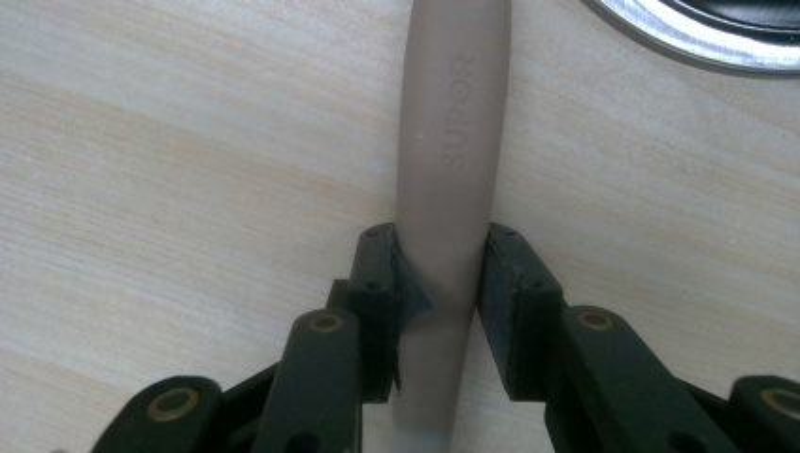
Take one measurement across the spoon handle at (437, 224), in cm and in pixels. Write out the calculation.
Real span ≈ 2.0 cm
Edge pixels: (395, 222), (487, 228)
Span in pixels = √((487 - 395)² + (228 - 222)²) = 92 px
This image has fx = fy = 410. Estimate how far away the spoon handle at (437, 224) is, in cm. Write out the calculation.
Depth = focal length × real span / span in pixels = 410 × 2.0 / 92 = 8.9 cm
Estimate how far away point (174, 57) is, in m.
0.115
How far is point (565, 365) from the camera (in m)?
0.069
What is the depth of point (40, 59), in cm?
11.7
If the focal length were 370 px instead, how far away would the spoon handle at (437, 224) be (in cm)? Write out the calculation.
Depth = focal length × real span / span in pixels = 370 × 2.0 / 92 = 8.0 cm
